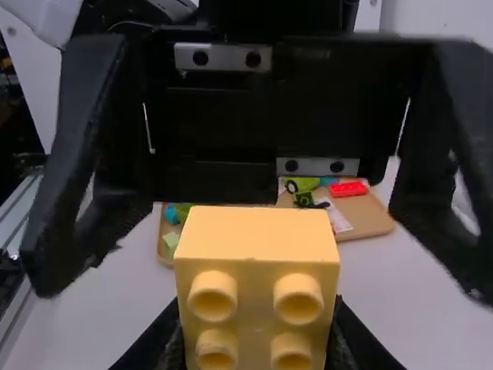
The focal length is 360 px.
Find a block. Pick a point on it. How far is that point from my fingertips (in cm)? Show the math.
Where the fingertips would meet: at (257, 312), depth ≈ 9.5 cm
Block: at (256, 268), depth ≈ 6.6 cm
Forward = object depth - fingertip depth = 6.6 - 9.5 = -2.9 cm
Right of the fingertips ≈ 0.0 cm
Down from the fingertips ≈ -1.9 cm
Straight-line distance = √(forward² + right² + down²) = √((-2.9)² + 0.0² + (-1.9)²) = 3.5 cm
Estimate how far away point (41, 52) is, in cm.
74.3
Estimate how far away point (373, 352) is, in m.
0.062
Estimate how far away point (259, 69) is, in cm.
12.9
